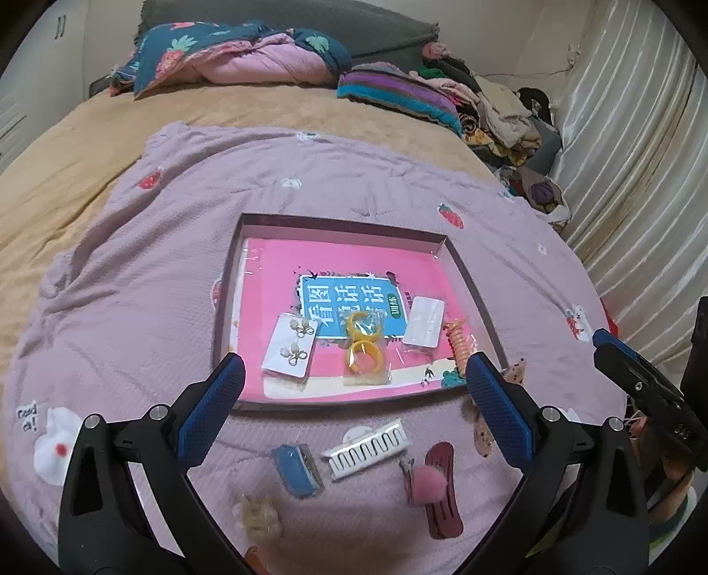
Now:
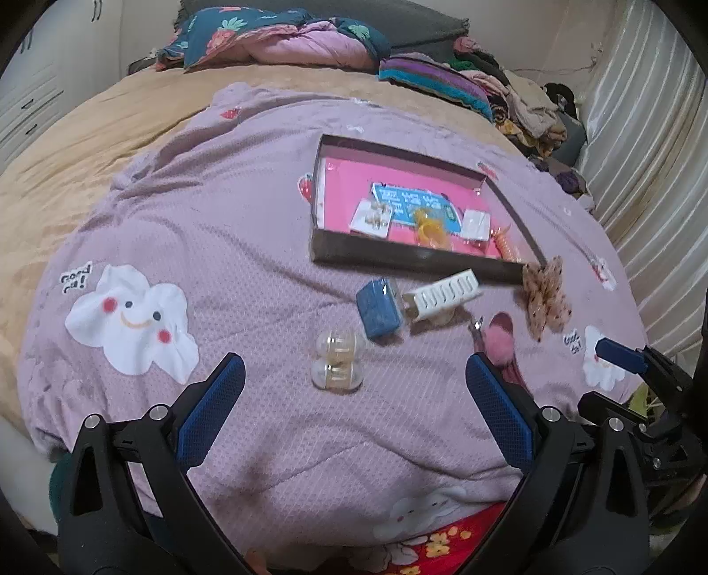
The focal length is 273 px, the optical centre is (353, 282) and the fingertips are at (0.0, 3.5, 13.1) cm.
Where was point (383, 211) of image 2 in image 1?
[305, 334]
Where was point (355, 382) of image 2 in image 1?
[275, 535]
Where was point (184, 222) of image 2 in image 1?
[101, 360]
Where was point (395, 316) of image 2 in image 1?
[309, 484]
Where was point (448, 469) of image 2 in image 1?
out of view
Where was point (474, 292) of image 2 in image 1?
[401, 445]
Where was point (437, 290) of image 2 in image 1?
[356, 450]
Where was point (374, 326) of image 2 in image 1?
[289, 488]
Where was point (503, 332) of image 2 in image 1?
[436, 472]
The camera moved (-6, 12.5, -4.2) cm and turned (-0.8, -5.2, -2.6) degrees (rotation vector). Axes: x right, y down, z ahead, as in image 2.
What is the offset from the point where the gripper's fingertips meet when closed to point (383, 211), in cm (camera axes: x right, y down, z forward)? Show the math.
Match in image 1: (305, 334)
Lens distortion: small
Without the rotation = (305, 334) rotated by (0.8, 5.2, 2.6) degrees = (328, 328)
Parallax in y = 328 - 211 = 117 px
Pixels from centre = 328 - 282 = 46 px
Depth = (focal length · move down - pixels from centre · move ahead) / parallax = (273 · 12.5 - 46 · (-4.2)) / 117 = (3412.5 - (-193.2)) / 117 = 3605.7 / 117 = 30.8 cm
Right of the camera ≈ 3.6 cm
Down from the camera ≈ -8.2 cm
Offset = (right, down, depth) - fingertips = (3.6, -8.2, 30.8) - (0.0, 3.5, 13.1) = (3.6, -11.7, 17.7) cm
Is that point where the fingertips would close? no
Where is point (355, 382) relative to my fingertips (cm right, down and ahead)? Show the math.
Match in image 1: (275, 535)
Lens distortion: too large to triangulate
Depth ≈ 18.9 cm
Right of the camera ≈ 0.1 cm
Down from the camera ≈ 7.3 cm
Offset = (right, down, depth) - fingertips = (0.1, 7.3, 18.9) - (0.0, 3.5, 13.1) = (0.1, 3.8, 5.8) cm
Is that point where the fingertips would close? no
